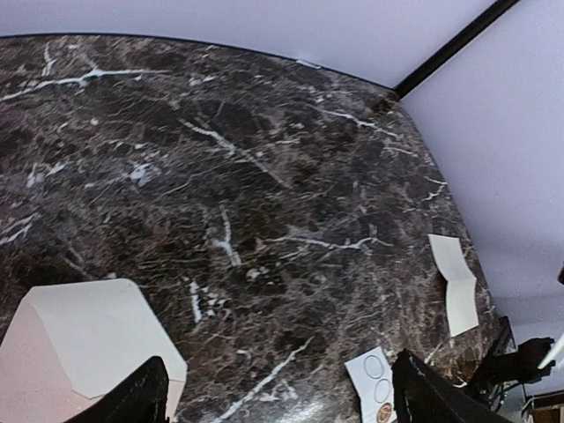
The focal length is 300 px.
how much further does the gripper need to advance to be level with the envelope located at (77,338) I'd say 77 mm.
Which direction and how far sideways to align the fingertips with the envelope located at (77,338)? From here, 167 mm left.
